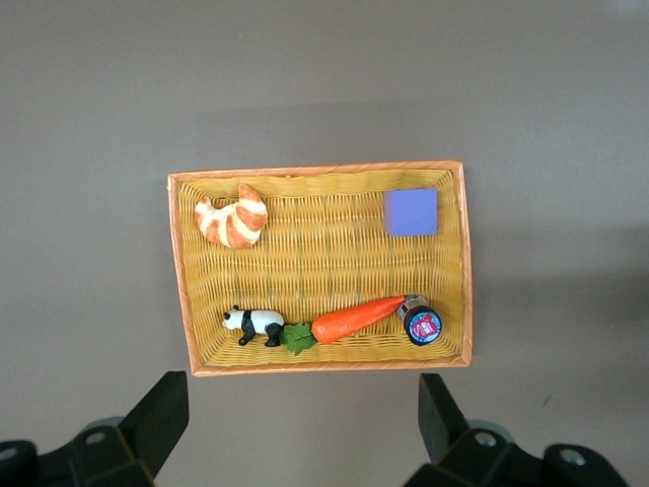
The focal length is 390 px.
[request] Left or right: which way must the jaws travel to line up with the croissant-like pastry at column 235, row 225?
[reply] From what I can see, left.
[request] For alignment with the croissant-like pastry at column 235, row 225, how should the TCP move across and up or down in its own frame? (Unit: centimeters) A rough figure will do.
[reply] The gripper should go 12cm to the left and 6cm up.
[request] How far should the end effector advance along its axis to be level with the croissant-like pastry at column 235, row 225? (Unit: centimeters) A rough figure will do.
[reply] Something like 38cm.
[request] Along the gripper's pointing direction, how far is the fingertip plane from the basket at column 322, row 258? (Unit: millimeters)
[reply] Approx. 428mm.
